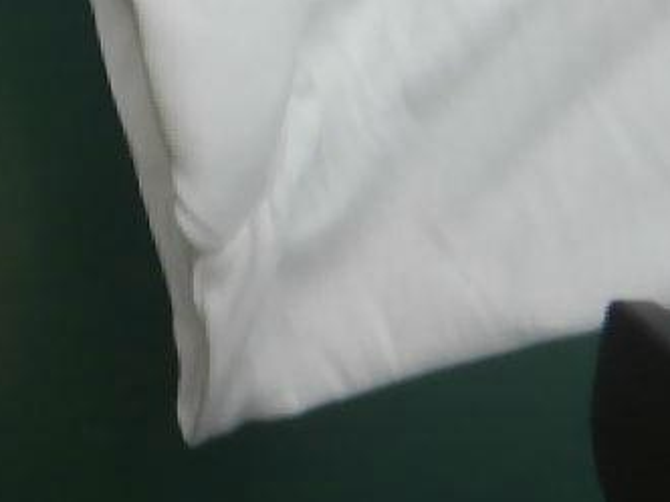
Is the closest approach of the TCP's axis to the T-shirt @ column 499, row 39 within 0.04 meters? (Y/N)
N.
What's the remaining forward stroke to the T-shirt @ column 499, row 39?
Roughly 11.4 centimeters.
